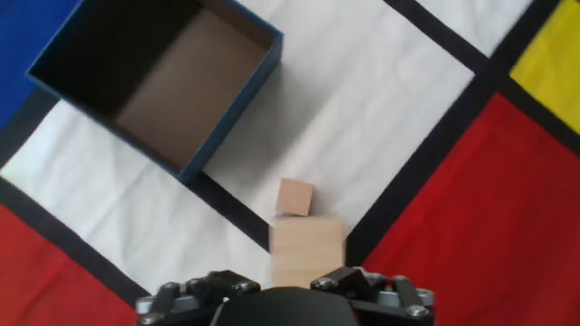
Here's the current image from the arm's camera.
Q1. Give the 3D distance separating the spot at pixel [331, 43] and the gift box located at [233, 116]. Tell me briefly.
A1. About 12.5 cm, straight-line.

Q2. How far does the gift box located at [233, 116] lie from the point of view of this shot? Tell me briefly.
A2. I'd say 36.4 cm.

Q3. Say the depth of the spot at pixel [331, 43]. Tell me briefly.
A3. I'd estimate 40.5 cm.

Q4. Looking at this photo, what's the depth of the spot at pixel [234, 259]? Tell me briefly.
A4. It's roughly 39.0 cm from the lens.

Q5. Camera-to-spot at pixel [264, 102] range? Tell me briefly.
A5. 39.9 cm.

